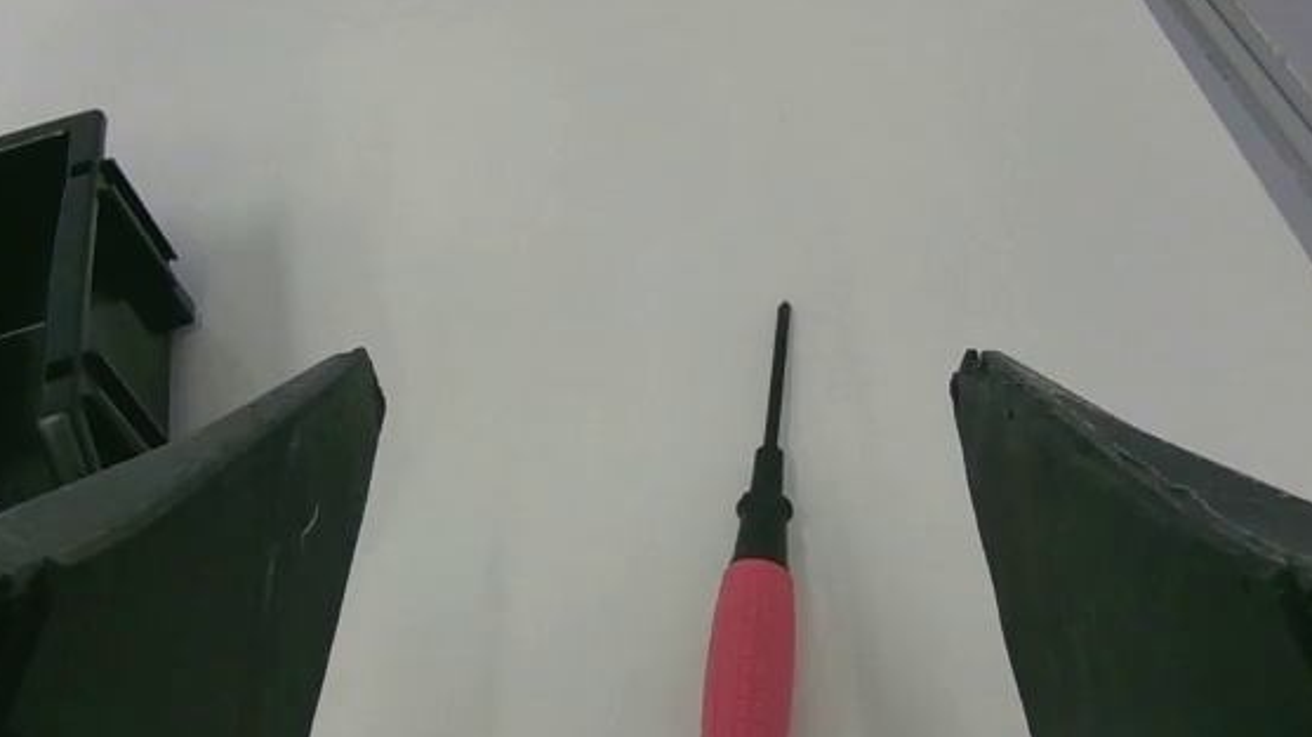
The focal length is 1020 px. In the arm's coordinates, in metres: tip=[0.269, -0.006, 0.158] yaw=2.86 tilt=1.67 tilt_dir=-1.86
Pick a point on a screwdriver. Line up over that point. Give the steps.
Screwdriver: at (745, 684)
Where the gripper would land: (721, 702)
Offset right in the picture ~ 0.006 m
Offset up in the picture ~ 0.004 m
Picture right, in the arm's axes = (cos(yaw), sin(yaw)) = (cos(2.86), sin(2.86)) = (-0.961, 0.278)
Picture up, in the arm's axes = (-sin(yaw), cos(yaw)) = (-0.278, -0.961)
Move = offset right * picture right + offset up * picture up = 0.006 * (-0.961, 0.278) + 0.004 * (-0.278, -0.961) = (-0.007, -0.002) m
Target = tip + move = (0.269, -0.006) + (-0.007, -0.002) = (0.262, -0.008) m
Distance to move = sqrt((-0.007)**2 + (-0.002)**2) = 0.007 m
Lined up before moving (within 0.02 m)? 0.007 < 0.02, so yes
